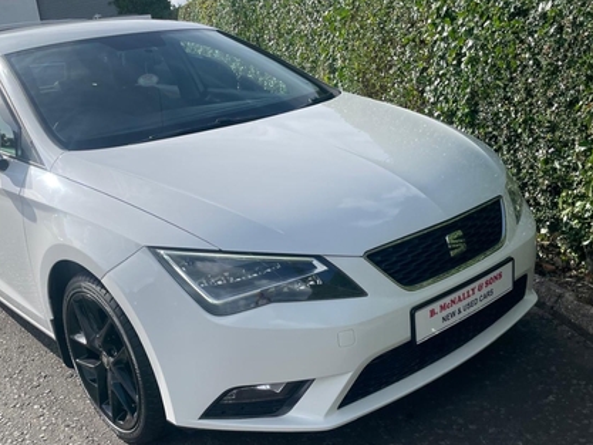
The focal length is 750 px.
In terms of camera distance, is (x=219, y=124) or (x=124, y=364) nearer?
(x=124, y=364)

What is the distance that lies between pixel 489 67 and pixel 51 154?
2.64 meters

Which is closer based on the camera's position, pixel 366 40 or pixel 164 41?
pixel 164 41

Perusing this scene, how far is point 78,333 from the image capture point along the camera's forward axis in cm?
315

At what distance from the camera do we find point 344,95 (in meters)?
4.12

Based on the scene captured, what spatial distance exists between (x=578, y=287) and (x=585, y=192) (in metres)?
0.49

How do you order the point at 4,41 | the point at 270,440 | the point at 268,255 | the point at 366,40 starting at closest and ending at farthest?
1. the point at 268,255
2. the point at 270,440
3. the point at 4,41
4. the point at 366,40

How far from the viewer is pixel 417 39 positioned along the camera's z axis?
5.45 metres

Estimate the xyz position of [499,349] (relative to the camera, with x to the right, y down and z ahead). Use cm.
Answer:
(96, 60, 358)

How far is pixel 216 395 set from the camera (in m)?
2.55

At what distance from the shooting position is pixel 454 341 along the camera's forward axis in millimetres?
2847

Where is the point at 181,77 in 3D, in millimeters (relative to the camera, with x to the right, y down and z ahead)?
(-593, -745, 3862)

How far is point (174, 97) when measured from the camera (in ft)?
12.1

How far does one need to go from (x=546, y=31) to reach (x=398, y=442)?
7.45ft

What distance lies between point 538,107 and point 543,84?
5.2 inches

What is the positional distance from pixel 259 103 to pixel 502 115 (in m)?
1.53

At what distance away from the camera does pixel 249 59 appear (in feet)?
14.3

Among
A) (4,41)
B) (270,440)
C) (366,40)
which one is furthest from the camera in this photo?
(366,40)

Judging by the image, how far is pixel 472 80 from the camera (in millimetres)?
4695

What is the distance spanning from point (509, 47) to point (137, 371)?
9.13 feet

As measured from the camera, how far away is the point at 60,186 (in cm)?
296

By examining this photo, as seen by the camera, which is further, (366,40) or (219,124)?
(366,40)

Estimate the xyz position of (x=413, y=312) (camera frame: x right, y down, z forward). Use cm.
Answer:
(40, 31, 259)
